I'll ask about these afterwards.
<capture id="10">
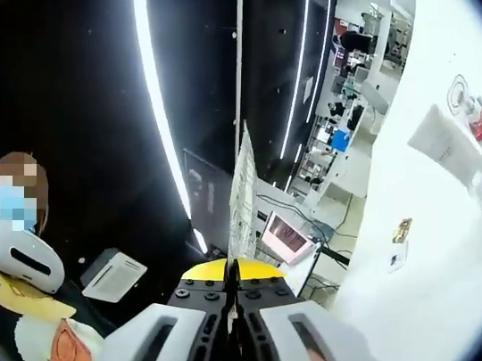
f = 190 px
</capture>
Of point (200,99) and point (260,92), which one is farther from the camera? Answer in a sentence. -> Out of point (260,92) and point (200,99), the one further from the camera is point (260,92).
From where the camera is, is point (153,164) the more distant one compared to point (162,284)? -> no
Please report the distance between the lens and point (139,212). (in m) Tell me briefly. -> The z-distance from the camera to point (139,212) is 2.43 meters.
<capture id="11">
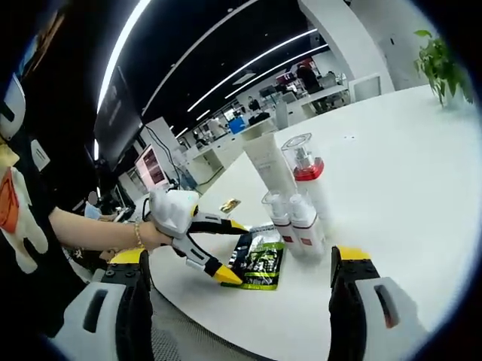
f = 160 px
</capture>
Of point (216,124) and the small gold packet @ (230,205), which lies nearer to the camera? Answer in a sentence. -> For point (216,124) versus the small gold packet @ (230,205), closer to the camera is the small gold packet @ (230,205).
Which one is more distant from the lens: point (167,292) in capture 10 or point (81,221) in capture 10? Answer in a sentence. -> Of point (167,292) in capture 10 and point (81,221) in capture 10, the one farther from the camera is point (167,292) in capture 10.
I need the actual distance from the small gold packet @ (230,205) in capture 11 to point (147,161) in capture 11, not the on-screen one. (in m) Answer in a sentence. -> A straight line from the small gold packet @ (230,205) in capture 11 to point (147,161) in capture 11 would be 0.56 meters long.
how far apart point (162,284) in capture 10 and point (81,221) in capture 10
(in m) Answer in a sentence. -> A straight line from point (162,284) in capture 10 to point (81,221) in capture 10 would be 2.85 meters long.
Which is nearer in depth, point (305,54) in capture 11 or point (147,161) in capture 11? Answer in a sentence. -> Between point (147,161) in capture 11 and point (305,54) in capture 11, the nearer to the camera turns out to be point (147,161) in capture 11.
